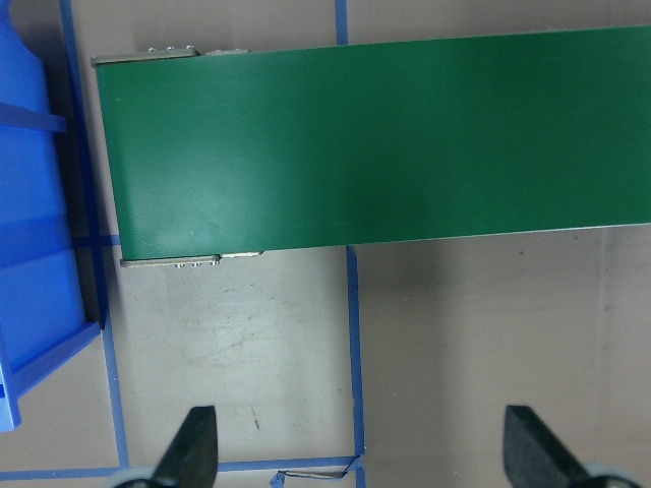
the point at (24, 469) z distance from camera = 48.2 centimeters.
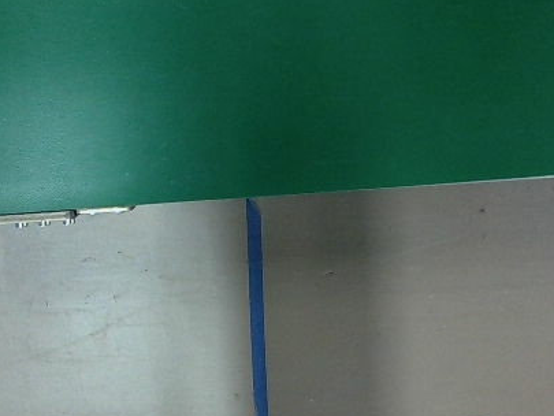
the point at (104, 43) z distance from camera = 35.3 centimeters.
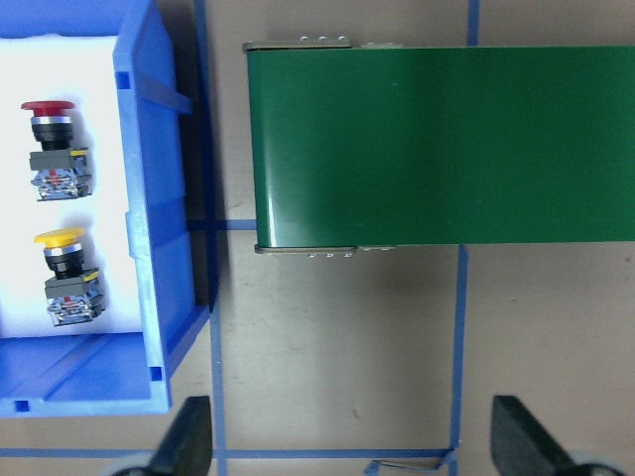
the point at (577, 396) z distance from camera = 46.9 centimeters.
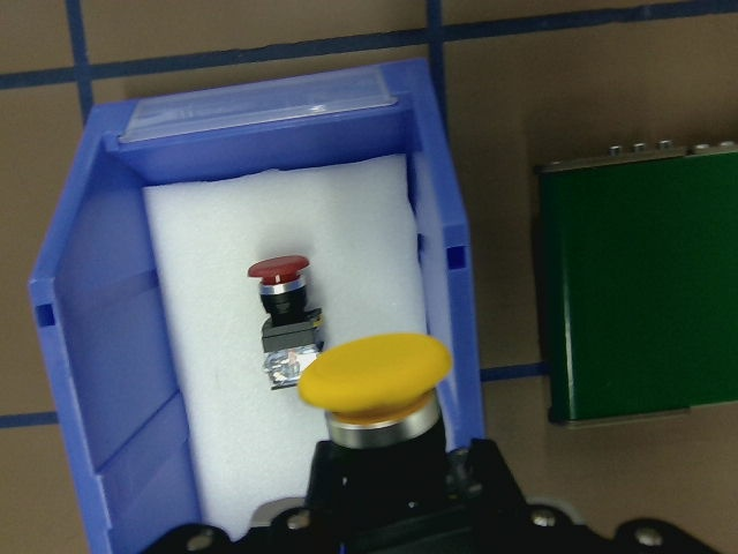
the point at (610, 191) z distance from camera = 30.8 centimeters.
